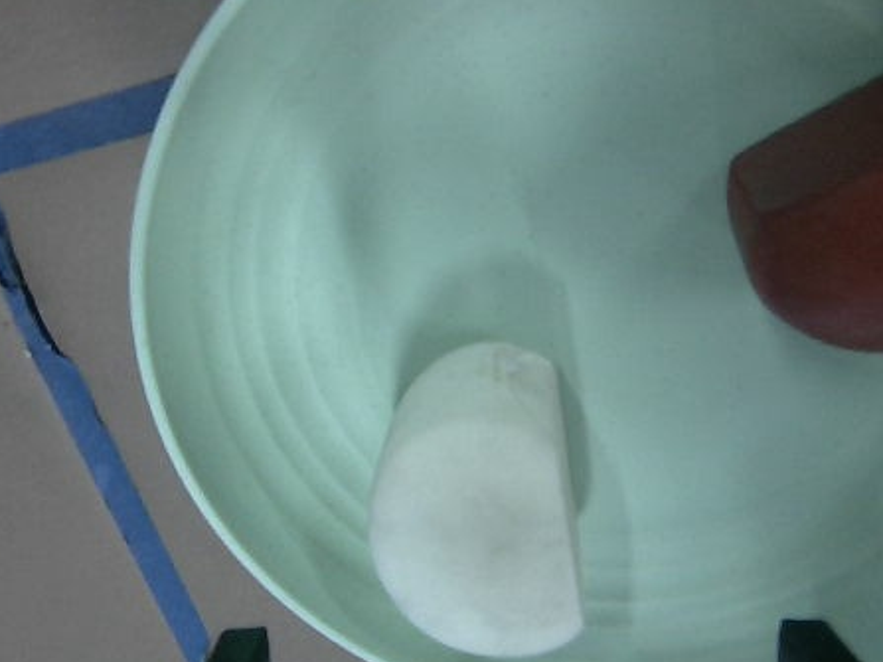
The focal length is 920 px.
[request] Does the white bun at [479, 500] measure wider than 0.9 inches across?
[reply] Yes.
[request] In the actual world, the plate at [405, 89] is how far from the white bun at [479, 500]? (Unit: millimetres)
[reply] 81 millimetres.
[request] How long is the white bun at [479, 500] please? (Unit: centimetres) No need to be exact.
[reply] 6 centimetres.
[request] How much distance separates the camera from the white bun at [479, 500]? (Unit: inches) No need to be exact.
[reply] 7 inches.
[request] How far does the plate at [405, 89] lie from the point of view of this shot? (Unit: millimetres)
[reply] 179 millimetres.
